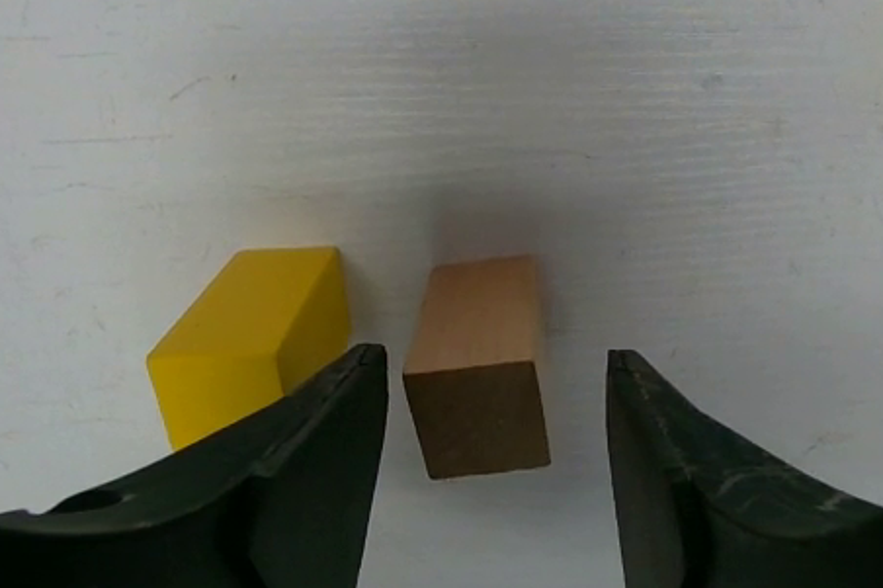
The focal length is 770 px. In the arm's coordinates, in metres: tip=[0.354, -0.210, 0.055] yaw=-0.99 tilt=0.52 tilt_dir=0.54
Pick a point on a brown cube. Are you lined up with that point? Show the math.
Brown cube: pixel (471, 383)
Where the gripper would land: (493, 365)
Gap right in the image ≈ -0.004 m
Gap up in the image ≈ 0.001 m
Image right, in the arm's axes = (cos(yaw), sin(yaw)) = (cos(-0.99), sin(-0.99)) = (0.549, -0.836)
Image up, in the arm's axes = (-sin(yaw), cos(yaw)) = (0.836, 0.549)
Move = gap right × image right + gap up × image up = -0.004 × (0.549, -0.836) + 0.001 × (0.836, 0.549) = (-0.001, 0.004) m
New position = tip + move = (0.354, -0.210) + (-0.001, 0.004) = (0.353, -0.206) m
Distance to move = √((-0.001)² + 0.004²) = 0.004 m
Lined up (within 0.02 m)? 0.004 < 0.02, so yes
